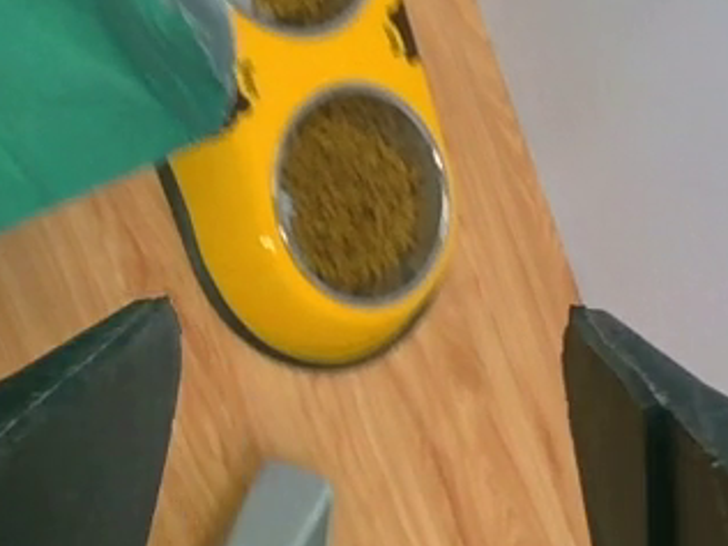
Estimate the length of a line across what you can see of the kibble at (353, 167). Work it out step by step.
Actual size: about 12.6 cm
Opposite edges: (350, 95), (360, 295)
Size in the image = sqrt((360 - 350)^2 + (295 - 95)^2) = 200 px
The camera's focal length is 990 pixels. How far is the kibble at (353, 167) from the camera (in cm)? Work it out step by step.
Depth = focal length * actual size / size in the image = 990 * 12.6 / 200 = 62.4 cm
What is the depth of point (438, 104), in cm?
72.2
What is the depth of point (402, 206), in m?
0.652
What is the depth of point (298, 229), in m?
0.611
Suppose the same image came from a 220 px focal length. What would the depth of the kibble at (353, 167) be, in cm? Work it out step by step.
Depth = focal length * actual size / size in the image = 220 * 12.6 / 200 = 13.9 cm
